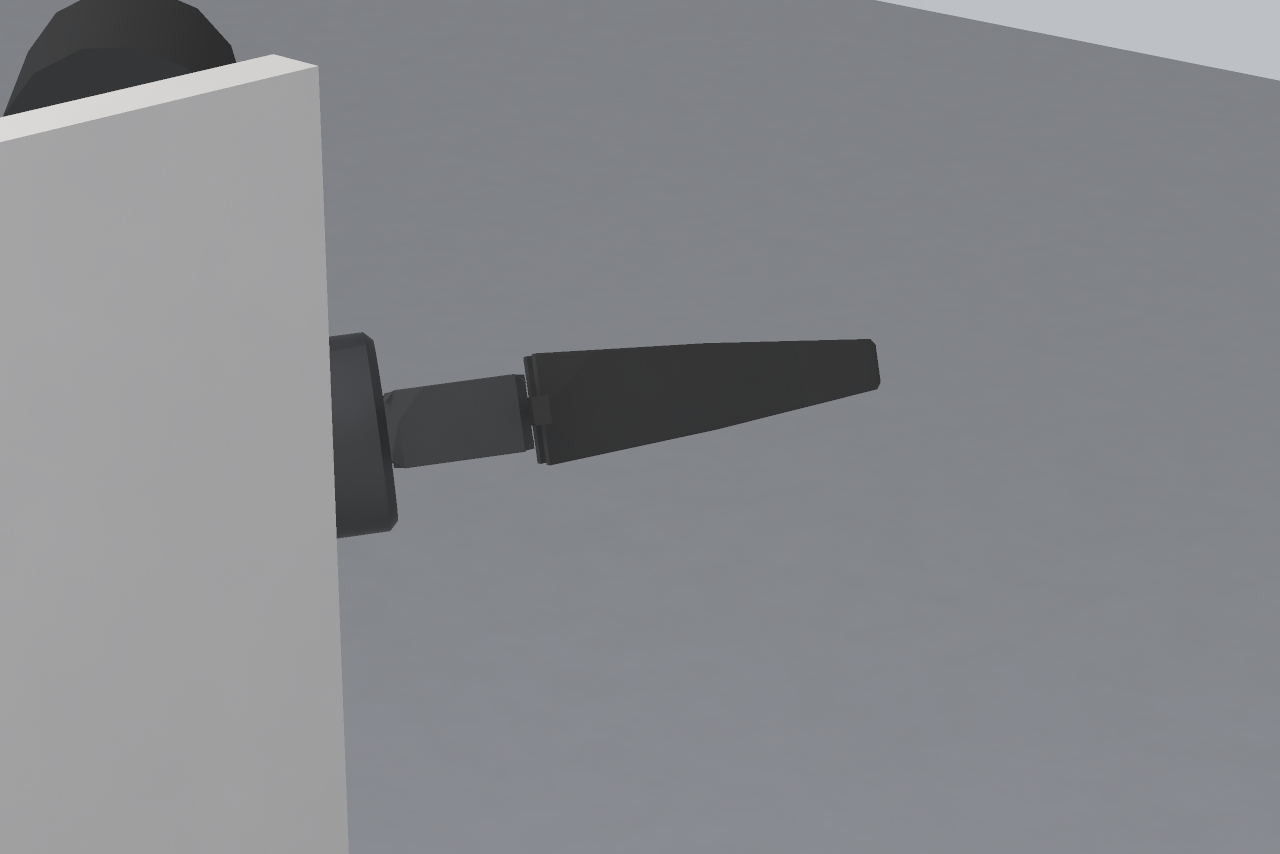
> 60 in — is the surface at (185, 11) closer than that to the camera? Answer yes or no.
yes
> which one is more distant the surface at (32, 20) or the surface at (63, 108)
surface at (32, 20)
> In terms of distance from the camera, does the surface at (340, 523) exceed the surface at (1183, 216)? Answer yes or no.
no
> how far is it the surface at (185, 11) to the surface at (32, 20)
In inches, please. Just the number.
199.2
> Report the depth value at the surface at (667, 415). In inches, please. Just the number.
35.0
> what depth is the surface at (361, 489) at
In inches, please. Just the number.
34.3
